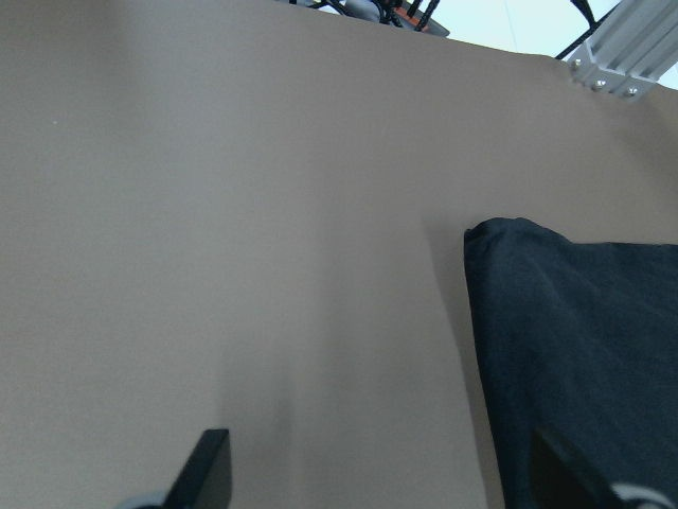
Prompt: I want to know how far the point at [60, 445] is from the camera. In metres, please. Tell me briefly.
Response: In camera coordinates, the point at [60, 445] has a depth of 0.182m.

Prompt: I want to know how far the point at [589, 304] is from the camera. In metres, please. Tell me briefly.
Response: In camera coordinates, the point at [589, 304] has a depth of 0.283m.

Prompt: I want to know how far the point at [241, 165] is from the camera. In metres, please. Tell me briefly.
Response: In camera coordinates, the point at [241, 165] has a depth of 0.254m.

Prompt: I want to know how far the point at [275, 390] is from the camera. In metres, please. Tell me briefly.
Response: In camera coordinates, the point at [275, 390] has a depth of 0.212m.

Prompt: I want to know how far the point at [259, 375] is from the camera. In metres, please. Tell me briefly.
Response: In camera coordinates, the point at [259, 375] has a depth of 0.213m.

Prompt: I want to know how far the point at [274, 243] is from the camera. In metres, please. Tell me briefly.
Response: In camera coordinates, the point at [274, 243] has a depth of 0.242m.

